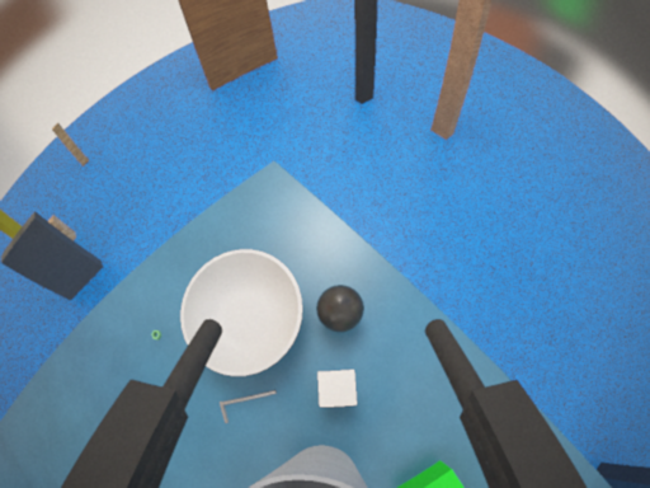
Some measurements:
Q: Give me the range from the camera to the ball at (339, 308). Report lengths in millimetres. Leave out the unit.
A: 213
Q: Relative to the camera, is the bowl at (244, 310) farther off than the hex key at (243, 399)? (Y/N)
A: Y.
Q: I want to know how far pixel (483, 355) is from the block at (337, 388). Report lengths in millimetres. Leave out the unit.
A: 144
